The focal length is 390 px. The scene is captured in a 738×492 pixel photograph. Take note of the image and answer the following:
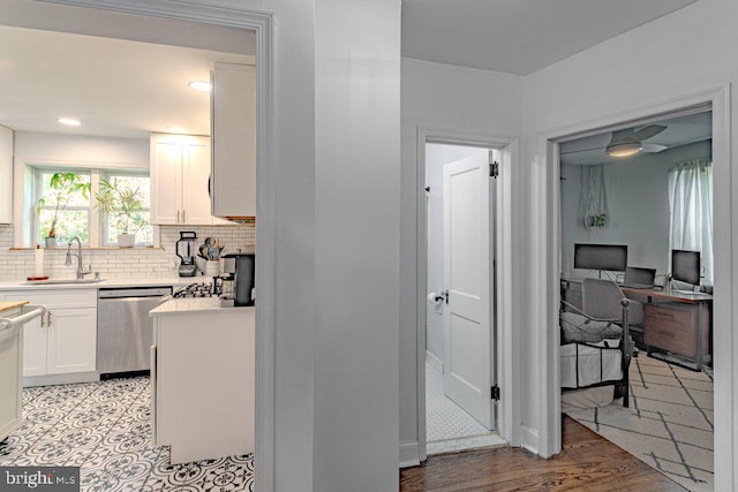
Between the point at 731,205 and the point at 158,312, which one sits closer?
the point at 731,205

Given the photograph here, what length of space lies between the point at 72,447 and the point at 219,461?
1.08 meters

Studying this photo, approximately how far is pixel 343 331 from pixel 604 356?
222 centimetres

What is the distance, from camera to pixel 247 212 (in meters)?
2.39

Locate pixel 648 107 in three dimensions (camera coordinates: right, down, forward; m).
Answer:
(1.42, -0.70, 1.99)

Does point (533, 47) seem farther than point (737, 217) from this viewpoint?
Yes

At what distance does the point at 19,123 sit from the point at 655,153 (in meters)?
5.49

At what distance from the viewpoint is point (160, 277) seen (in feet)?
14.6

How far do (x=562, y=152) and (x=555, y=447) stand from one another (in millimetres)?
1946

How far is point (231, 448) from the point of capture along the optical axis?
98.1 inches

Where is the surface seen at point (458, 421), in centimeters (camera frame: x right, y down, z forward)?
(68, 134, 300)

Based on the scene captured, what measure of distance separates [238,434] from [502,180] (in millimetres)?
2443

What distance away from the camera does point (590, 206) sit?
2.65 meters

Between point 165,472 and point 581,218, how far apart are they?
10.2 ft

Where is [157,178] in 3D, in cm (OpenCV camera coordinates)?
(-228, -73, 422)

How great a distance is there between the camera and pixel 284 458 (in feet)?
4.97

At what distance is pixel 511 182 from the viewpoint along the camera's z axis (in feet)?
8.76

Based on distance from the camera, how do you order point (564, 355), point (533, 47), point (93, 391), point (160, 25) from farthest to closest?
point (93, 391), point (564, 355), point (533, 47), point (160, 25)

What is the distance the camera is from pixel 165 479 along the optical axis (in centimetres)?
227

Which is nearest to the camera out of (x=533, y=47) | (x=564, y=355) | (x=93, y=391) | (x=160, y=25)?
(x=160, y=25)

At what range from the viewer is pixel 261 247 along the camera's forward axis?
1513 millimetres

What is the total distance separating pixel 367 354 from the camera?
1.75 meters

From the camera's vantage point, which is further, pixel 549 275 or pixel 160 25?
pixel 549 275
